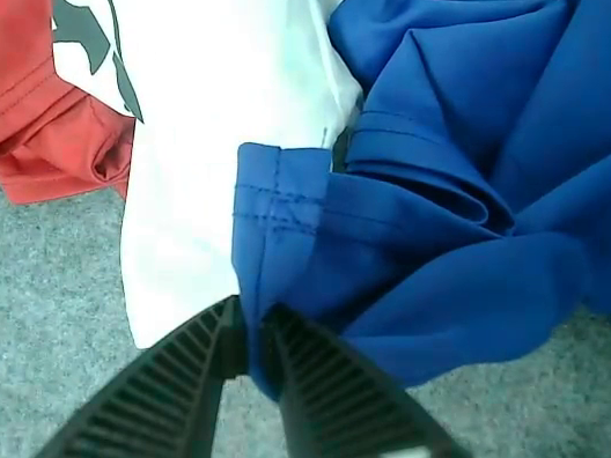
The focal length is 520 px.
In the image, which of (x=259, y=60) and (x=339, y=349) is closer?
(x=339, y=349)

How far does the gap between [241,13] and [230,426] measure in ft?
0.582

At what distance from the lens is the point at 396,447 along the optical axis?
83mm

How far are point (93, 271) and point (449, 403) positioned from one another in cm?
17.4

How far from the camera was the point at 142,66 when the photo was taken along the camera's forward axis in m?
0.163

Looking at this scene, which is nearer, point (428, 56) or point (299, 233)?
point (299, 233)

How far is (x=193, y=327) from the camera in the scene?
0.115 meters

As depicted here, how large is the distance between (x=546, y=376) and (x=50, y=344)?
22.7 centimetres

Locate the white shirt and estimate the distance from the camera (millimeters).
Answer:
[215, 113], 164 millimeters

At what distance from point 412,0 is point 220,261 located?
0.399 feet

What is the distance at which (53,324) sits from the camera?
0.830ft

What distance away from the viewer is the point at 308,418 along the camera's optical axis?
92mm

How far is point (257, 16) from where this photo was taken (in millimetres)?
159

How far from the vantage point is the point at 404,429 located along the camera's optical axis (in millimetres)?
86

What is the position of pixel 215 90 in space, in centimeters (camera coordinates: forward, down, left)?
(16.2, -4.3, 2.8)

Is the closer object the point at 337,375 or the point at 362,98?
the point at 337,375

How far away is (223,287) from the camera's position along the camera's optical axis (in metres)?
0.190

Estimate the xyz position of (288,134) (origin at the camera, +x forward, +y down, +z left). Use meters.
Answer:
(0.168, -0.030, 0.005)
